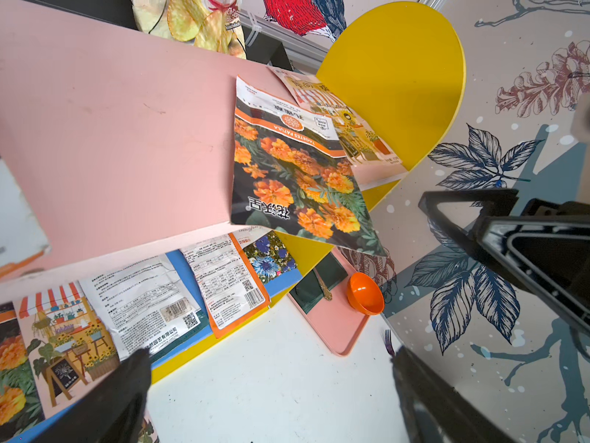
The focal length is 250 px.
Calculate the distance from pixel x=11, y=411 to pixel x=173, y=14.
Options: 40 centimeters | 57 centimeters
Answer: 40 centimeters
Calculate the distance from pixel x=301, y=267 to pixel x=487, y=145.
Options: 50 centimeters | 514 centimeters | 236 centimeters | 109 centimeters
Answer: 50 centimeters
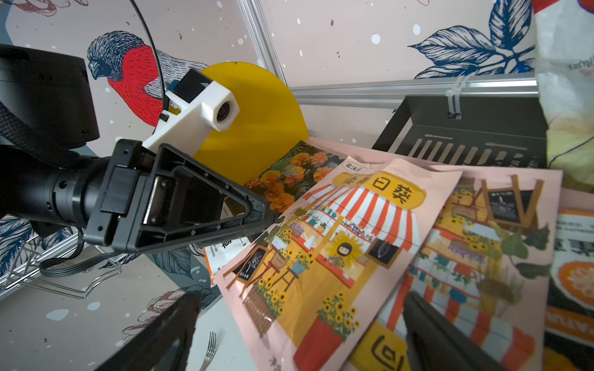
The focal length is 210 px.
Calculate the distance from pixel x=124, y=250 to pixel x=280, y=154.
Options: 12 centimeters | 38 centimeters | 21 centimeters
Answer: 21 centimeters
Calculate the distance from pixel x=382, y=141 to pixel x=313, y=15.
Options: 14 centimeters | 30 centimeters
Answer: 30 centimeters
